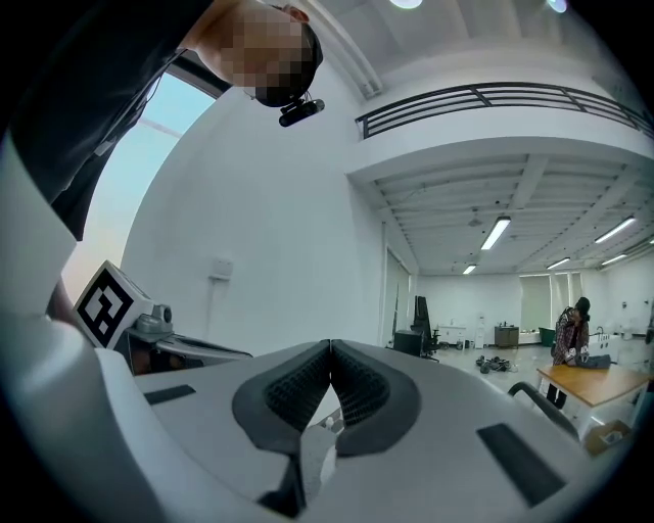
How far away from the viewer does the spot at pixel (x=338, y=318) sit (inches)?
47.7 inches

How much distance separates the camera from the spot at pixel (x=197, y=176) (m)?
0.467 metres

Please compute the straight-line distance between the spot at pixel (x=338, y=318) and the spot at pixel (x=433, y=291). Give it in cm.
538.9 centimetres

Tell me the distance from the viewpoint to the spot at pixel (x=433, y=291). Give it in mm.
5029 millimetres

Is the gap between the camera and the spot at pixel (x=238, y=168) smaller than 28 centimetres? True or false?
false

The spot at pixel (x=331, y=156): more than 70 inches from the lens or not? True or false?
false

